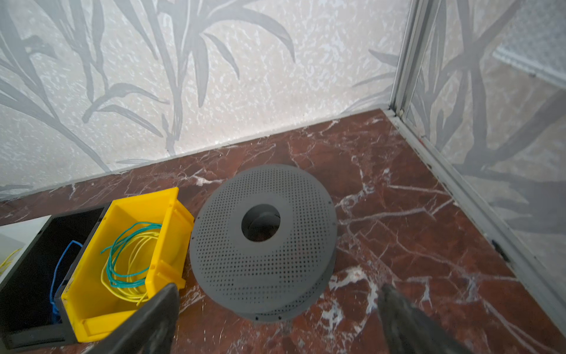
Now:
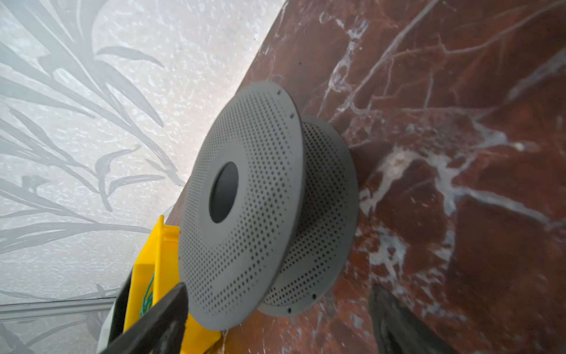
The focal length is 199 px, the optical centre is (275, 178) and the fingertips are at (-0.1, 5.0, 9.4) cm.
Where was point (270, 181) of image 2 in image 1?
[307, 248]
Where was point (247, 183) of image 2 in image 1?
[288, 235]
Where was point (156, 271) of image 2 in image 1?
[162, 235]
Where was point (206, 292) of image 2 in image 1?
[225, 280]
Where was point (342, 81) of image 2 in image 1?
[348, 207]
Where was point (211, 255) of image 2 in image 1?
[238, 258]
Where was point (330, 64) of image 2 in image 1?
[346, 191]
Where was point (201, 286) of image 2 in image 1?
[220, 273]
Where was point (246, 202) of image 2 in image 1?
[284, 246]
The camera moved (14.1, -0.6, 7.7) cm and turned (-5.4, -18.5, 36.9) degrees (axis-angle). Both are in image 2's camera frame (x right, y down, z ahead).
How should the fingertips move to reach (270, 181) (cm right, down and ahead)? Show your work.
Match in image 1: (307, 248)
Lens distortion: small
Corrected for the turn = (307, 248) rotated by (5.4, 18.5, -36.9) degrees = (409, 179)
Parallax in x = 409 - 270 = 139 px
Pixels from centre = 409 - 275 = 134 px
Depth = (focal length * move right - pixels from centre * move ahead) / parallax = (199 * 14.1 - 134 * 7.7) / 139 = (2805.9 - 1031.8) / 139 = 1774.1 / 139 = 12.8 cm
Right of the camera = (x - centre x) * depth / focal length = (270 - 275) * 12.8 / 199 = -0.3 cm
Down from the camera = (y - centre y) * depth / focal length = (181 - 178) * 12.8 / 199 = 0.2 cm
Offset = (right, down, depth) - fingertips = (-0.3, 0.2, 12.8) - (-0.1, 5.0, 9.4) = (-0.2, -4.8, 3.4) cm
Between the fingers? no
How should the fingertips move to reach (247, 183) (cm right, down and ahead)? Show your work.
Match in image 1: (288, 235)
Lens distortion: small
Corrected for the turn = (288, 235) rotated by (5.4, 18.5, -36.9) degrees = (380, 179)
Parallax in x = 380 - 247 = 133 px
Pixels from centre = 380 - 275 = 105 px
Depth = (focal length * move right - pixels from centre * move ahead) / parallax = (199 * 14.1 - 105 * 7.7) / 133 = (2805.9 - 808.5) / 133 = 1997.4 / 133 = 15.0 cm
Right of the camera = (x - centre x) * depth / focal length = (247 - 275) * 15.0 / 199 = -2.1 cm
Down from the camera = (y - centre y) * depth / focal length = (183 - 178) * 15.0 / 199 = 0.4 cm
Offset = (right, down, depth) - fingertips = (-2.1, 0.4, 15.0) - (-0.1, 5.0, 9.4) = (-2.0, -4.6, 5.6) cm
Between the fingers? no
